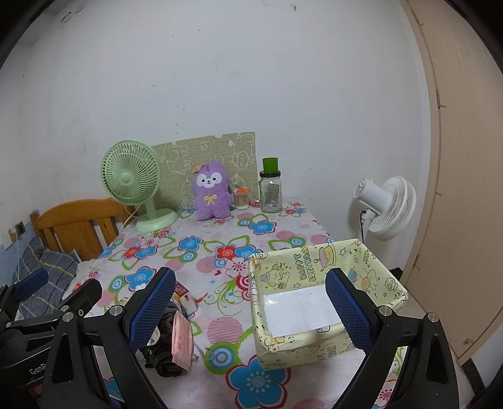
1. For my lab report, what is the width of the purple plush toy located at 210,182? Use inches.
4.9 inches
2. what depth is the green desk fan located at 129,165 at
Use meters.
0.483 meters
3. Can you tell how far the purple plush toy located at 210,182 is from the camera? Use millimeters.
662 millimeters
